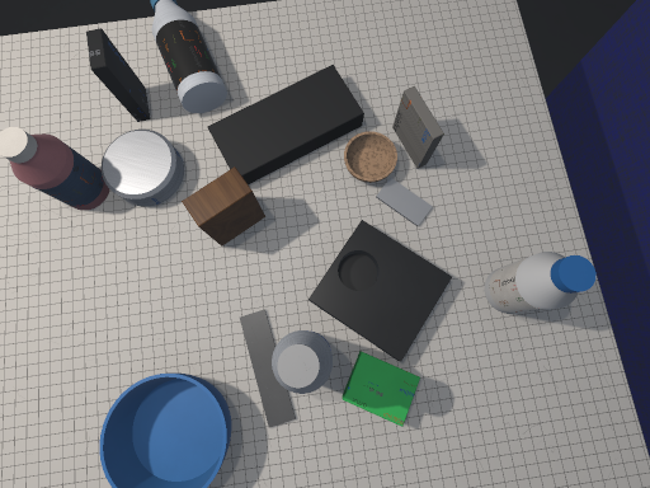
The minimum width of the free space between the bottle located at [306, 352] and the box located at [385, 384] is 1.0 inches.
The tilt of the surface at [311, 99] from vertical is 90°.
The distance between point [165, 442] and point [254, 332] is 5.7 inches.
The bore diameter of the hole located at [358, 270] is 1.8 inches.
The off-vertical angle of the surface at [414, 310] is 90°.
